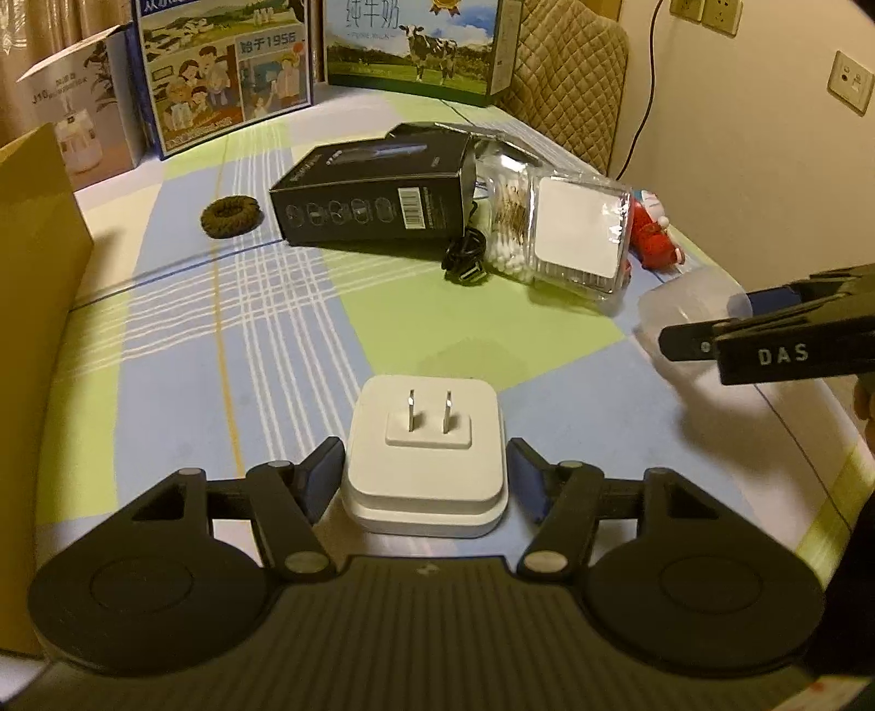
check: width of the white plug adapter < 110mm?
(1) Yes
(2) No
1
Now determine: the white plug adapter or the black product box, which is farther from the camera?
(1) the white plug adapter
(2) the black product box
2
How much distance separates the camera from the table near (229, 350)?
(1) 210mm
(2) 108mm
1
